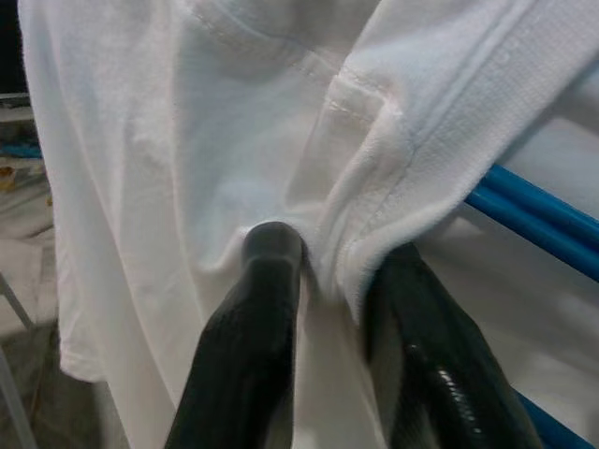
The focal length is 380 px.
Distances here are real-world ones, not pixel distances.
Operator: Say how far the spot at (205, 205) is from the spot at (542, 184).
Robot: About 8.2 centimetres.
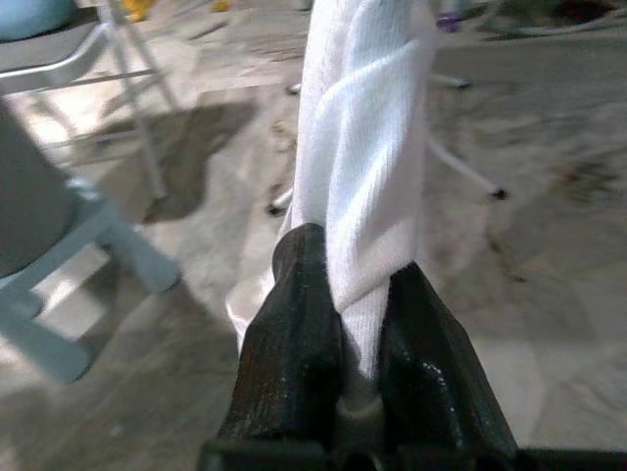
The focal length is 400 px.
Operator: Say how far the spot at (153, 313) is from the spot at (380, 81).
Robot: About 96.1 centimetres.
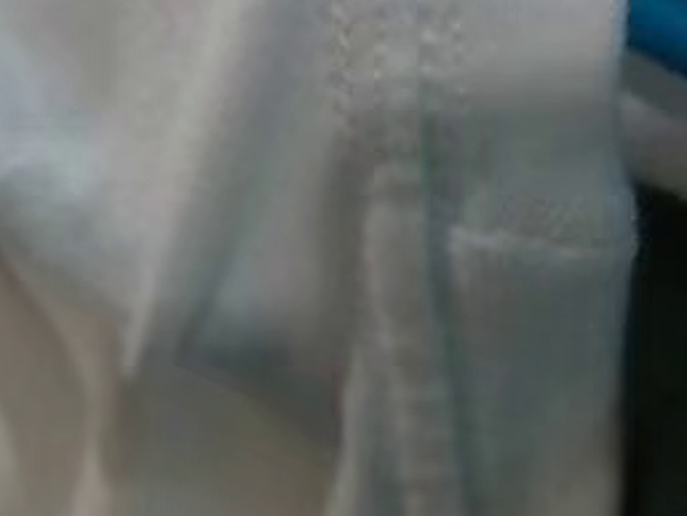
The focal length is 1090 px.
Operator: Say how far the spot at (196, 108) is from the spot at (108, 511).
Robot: About 5.2 centimetres.
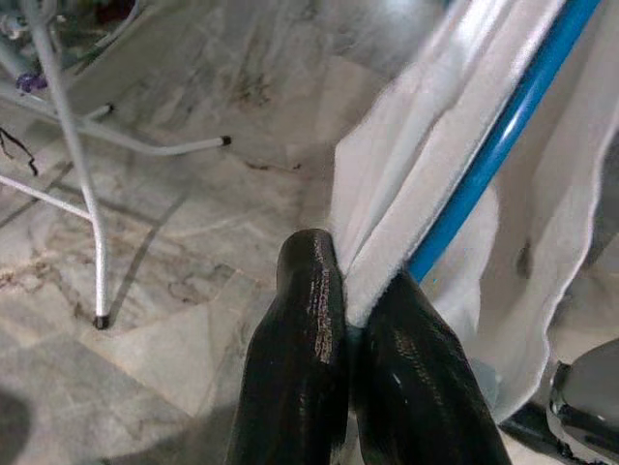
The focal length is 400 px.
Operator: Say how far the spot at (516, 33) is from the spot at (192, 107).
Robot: About 129.9 centimetres.
